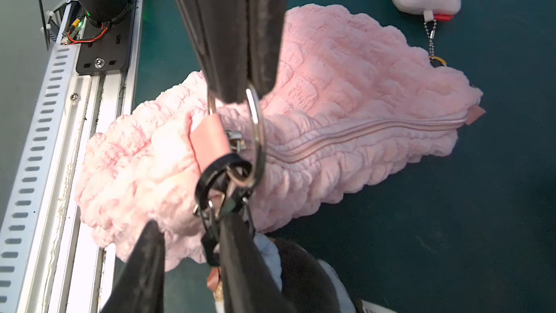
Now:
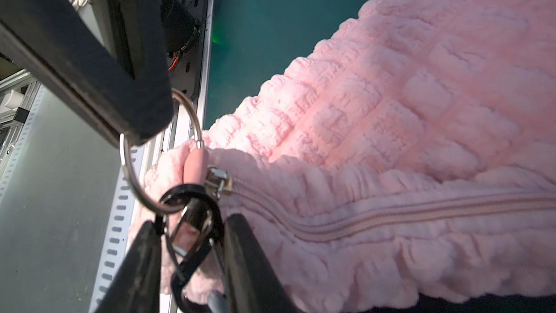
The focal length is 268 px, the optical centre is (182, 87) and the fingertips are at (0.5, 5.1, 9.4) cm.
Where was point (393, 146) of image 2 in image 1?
[300, 106]
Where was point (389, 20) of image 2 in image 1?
[294, 26]
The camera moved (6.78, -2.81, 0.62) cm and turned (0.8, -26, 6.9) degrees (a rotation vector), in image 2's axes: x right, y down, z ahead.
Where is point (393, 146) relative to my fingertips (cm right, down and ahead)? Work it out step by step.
In image 1: (300, 106)
Lens distortion: small
Corrected for the turn = (300, 106) rotated by (-0.8, 26, -6.9) degrees = (501, 89)
Shift in x = 501 - 393 = 108 px
Pixels from centre = 501 - 182 = 319 px
Depth = (focal length * move right - pixels from centre * move ahead) / shift = (268 * 6.78 - 319 * 0.62) / 108 = (1817.04 - 197.78) / 108 = 1619.26 / 108 = 15.0 cm
Right of the camera ~ 11.8 cm
Down from the camera ~ 3.1 cm
From the fingertips = (right, down, depth) - fingertips = (11.8, 3.1, 15.0) - (0.5, 5.1, 9.4) = (11.3, -2.0, 5.6) cm
Would the fingertips close on that exact spot? no
